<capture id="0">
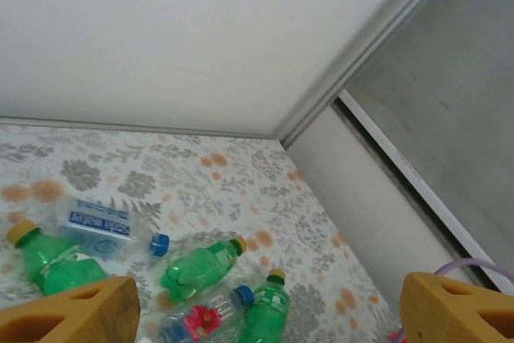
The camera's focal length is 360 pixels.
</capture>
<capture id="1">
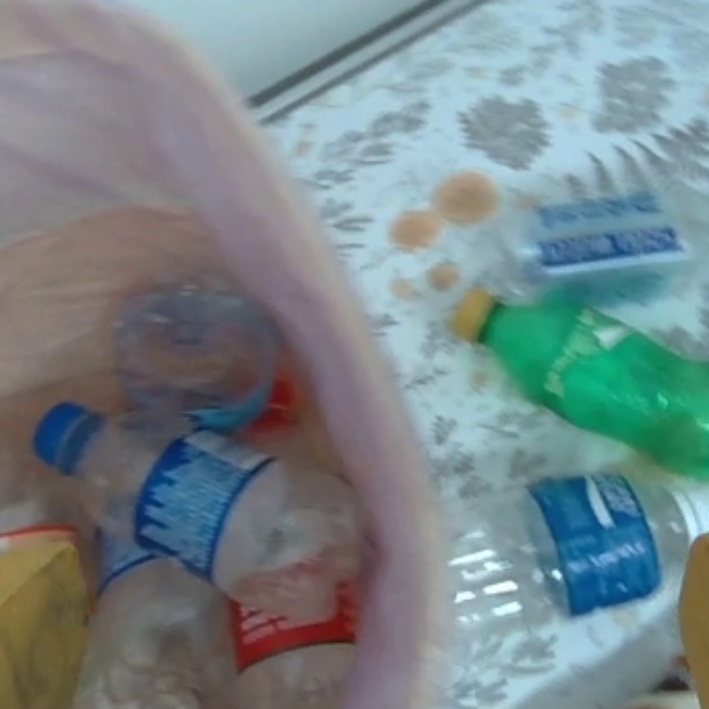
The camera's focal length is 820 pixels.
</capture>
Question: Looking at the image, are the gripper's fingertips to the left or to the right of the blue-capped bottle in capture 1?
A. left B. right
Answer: A.

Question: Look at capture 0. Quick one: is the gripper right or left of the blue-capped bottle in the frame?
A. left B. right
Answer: B.

